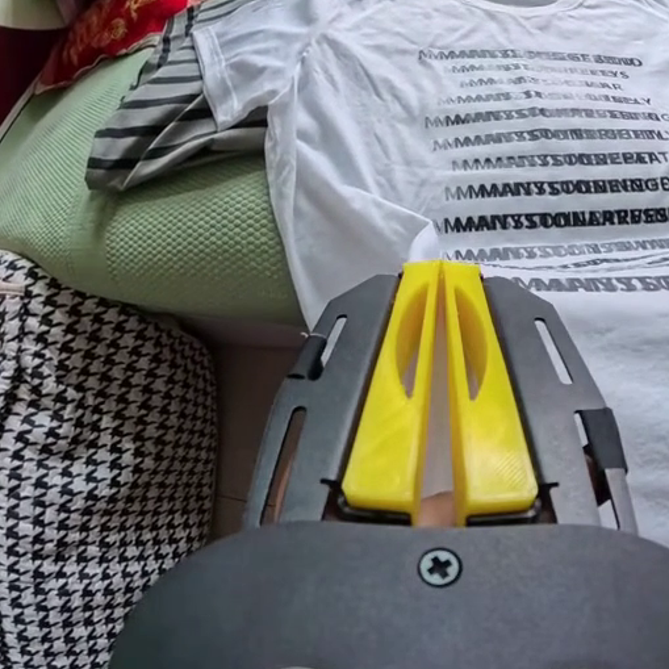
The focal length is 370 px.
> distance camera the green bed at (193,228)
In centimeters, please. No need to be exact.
Approximately 34 cm.
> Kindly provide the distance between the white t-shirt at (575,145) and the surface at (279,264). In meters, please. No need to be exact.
I get 0.27 m.
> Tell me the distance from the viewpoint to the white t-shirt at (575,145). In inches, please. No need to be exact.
Estimated at 9 in.
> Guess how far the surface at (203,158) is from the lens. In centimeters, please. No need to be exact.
I'd say 34 cm.
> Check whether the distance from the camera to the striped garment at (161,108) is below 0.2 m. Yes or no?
No
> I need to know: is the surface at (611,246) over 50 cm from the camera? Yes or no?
No
